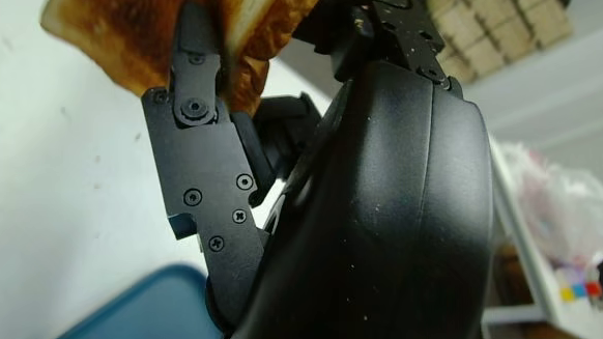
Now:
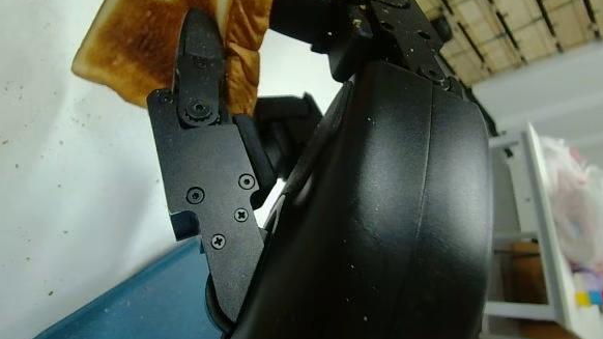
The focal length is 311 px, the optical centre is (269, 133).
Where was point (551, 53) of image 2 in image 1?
[500, 66]
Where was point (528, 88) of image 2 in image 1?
[486, 100]
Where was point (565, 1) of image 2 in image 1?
[503, 19]
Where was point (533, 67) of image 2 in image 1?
[485, 81]
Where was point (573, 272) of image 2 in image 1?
[554, 268]
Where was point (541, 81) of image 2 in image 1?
[495, 92]
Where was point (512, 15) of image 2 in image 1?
[457, 37]
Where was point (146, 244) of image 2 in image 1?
[90, 294]
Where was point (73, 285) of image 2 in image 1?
out of view
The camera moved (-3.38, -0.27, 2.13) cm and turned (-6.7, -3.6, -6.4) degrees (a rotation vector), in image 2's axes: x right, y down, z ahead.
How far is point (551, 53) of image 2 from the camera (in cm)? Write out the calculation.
In image 1: (500, 66)
Lens distortion: small
With the camera's turn undone = (500, 66) rotated by (6.7, 3.6, 6.4) degrees = (548, 52)
Shift in x = 548 − 551 = -3 px, too small to triangulate
Depth ≈ 238.6 cm
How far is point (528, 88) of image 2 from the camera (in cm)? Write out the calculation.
In image 1: (486, 100)
Lens distortion: small
With the camera's turn undone = (486, 100) rotated by (6.7, 3.6, 6.4) degrees = (525, 87)
Shift in x = 525 − 528 = -3 px, too small to triangulate
Depth ≈ 265.2 cm
